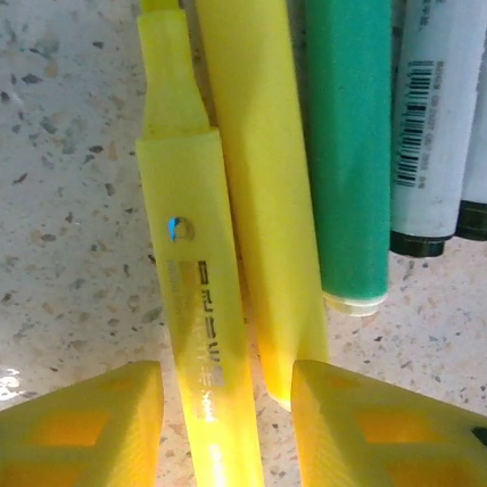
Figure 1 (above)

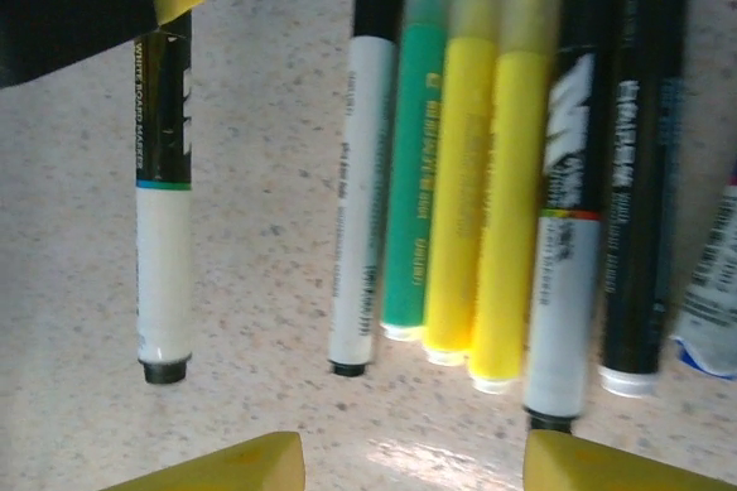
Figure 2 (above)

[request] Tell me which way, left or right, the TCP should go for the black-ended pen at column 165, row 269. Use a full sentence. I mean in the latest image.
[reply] With respect to the fingers, the black-ended pen at column 165, row 269 is located on the left.
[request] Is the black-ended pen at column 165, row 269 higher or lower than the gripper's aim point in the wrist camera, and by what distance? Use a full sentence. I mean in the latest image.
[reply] Measured in the wrist cam image, the black-ended pen at column 165, row 269's vertical distance from the end effector's aim line is 0.6 cm up.
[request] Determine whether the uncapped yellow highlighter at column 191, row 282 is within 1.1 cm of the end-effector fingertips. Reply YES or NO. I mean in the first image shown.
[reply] NO.
